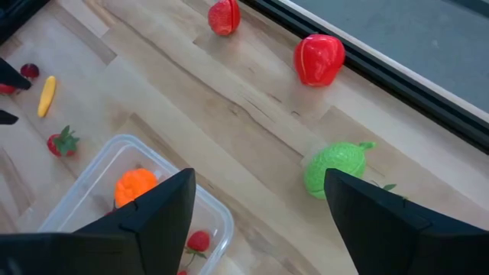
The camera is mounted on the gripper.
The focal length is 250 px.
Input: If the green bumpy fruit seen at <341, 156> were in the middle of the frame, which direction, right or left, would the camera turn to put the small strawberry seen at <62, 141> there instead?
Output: Left.
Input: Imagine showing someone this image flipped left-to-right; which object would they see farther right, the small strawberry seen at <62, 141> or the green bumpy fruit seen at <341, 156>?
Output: The small strawberry.
